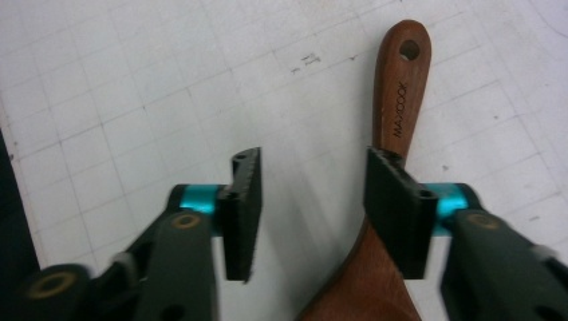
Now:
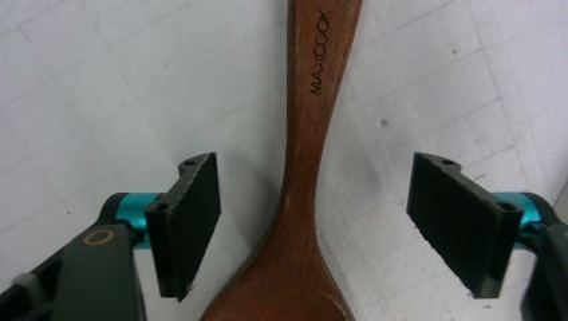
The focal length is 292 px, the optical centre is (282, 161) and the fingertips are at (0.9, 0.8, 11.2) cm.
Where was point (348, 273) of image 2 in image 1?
[422, 304]
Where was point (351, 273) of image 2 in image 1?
[425, 305]
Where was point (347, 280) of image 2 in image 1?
[421, 311]
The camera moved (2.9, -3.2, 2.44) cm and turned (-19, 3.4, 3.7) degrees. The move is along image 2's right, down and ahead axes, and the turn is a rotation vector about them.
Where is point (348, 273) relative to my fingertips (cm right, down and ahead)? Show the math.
Same point in image 1: (422, 304)
Lens distortion: small
Without the rotation = (422, 304) rotated by (19, -3.4, -3.7) degrees = (395, 188)
Disparity in y = 188 - 273 = -85 px
Pixels from centre = 188 - 161 = 27 px
Depth = (focal length * move down - pixels from centre * move ahead) / disparity = (292 * (-3.2) - 27 * 2.44) / (-85) = (-934.4 - 65.88) / (-85) = -1000.28 / (-85) = 11.8 cm
Right of the camera = (x - centre x) * depth / focal length = (348 - 282) * 11.8 / 292 = 2.7 cm
Down from the camera = (y - centre y) * depth / focal length = (273 - 161) * 11.8 / 292 = 4.5 cm
From the fingertips = (right, down, depth) - fingertips = (2.7, 4.5, 11.8) - (0.9, 0.8, 11.2) = (1.8, 3.7, 0.6) cm
Between the fingers? no
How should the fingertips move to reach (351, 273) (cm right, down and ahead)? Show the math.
Same point in image 1: (425, 305)
Lens distortion: small
Without the rotation = (425, 305) rotated by (19, -3.4, -3.7) degrees = (397, 188)
Disparity in y = 188 - 273 = -85 px
Pixels from centre = 188 - 161 = 27 px
Depth = (focal length * move down - pixels from centre * move ahead) / disparity = (292 * (-3.2) - 27 * 2.44) / (-85) = (-934.4 - 65.88) / (-85) = -1000.28 / (-85) = 11.8 cm
Right of the camera = (x - centre x) * depth / focal length = (351 - 282) * 11.8 / 292 = 2.8 cm
Down from the camera = (y - centre y) * depth / focal length = (273 - 161) * 11.8 / 292 = 4.5 cm
From the fingertips = (right, down, depth) - fingertips = (2.8, 4.5, 11.8) - (0.9, 0.8, 11.2) = (1.9, 3.7, 0.6) cm
Between the fingers? no
